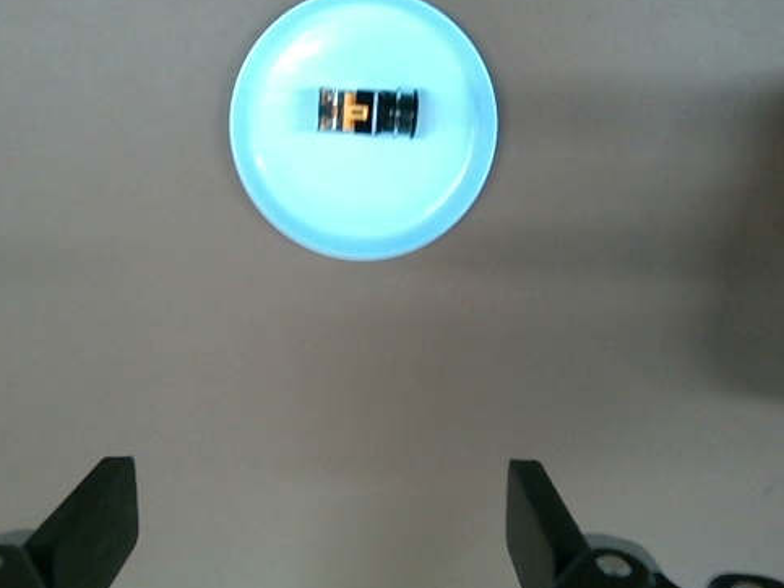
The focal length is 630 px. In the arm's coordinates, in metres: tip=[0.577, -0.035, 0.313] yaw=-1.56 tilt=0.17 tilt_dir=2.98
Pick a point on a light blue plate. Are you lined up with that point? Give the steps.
Light blue plate: at (351, 195)
Going straight down, the gripper lands at: (360, 229)
Gap right in the image ≈ -0.007 m
Gap up in the image ≈ 0.025 m
Image right, in the arm's axes = (cos(yaw), sin(yaw)) = (cos(-1.56), sin(-1.56)) = (0.011, -1.000)
Image up, in the arm's axes = (-sin(yaw), cos(yaw)) = (1.000, 0.011)
Move = gap right × image right + gap up × image up = -0.007 × (0.011, -1.000) + 0.025 × (1.000, 0.011) = (0.025, 0.007) m
Goal = tip + move = (0.577, -0.035) + (0.025, 0.007) = (0.602, -0.028) m
Distance to move = √(0.025² + 0.007²) = 0.026 m
Lined up (within 0.02 m)? 0.026 ≥ 0.02, so no
